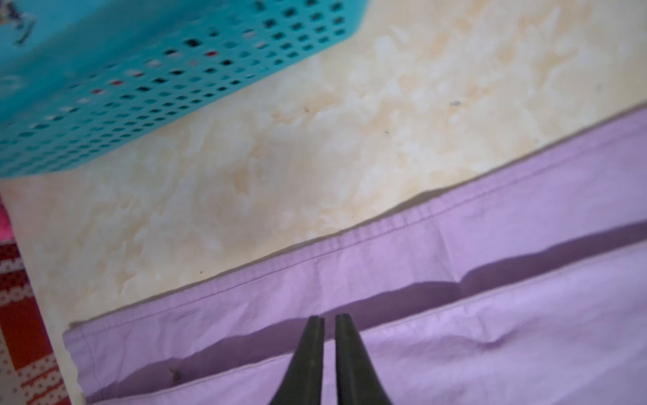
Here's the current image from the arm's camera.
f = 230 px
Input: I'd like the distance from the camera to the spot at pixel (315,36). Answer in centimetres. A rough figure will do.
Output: approximately 13cm
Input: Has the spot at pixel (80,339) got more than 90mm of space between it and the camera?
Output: yes
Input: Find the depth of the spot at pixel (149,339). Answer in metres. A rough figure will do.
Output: approximately 0.19m
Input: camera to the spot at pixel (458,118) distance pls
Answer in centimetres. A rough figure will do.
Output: approximately 14cm
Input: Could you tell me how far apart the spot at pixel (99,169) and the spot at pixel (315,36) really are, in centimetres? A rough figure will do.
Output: approximately 21cm
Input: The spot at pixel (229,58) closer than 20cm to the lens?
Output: yes
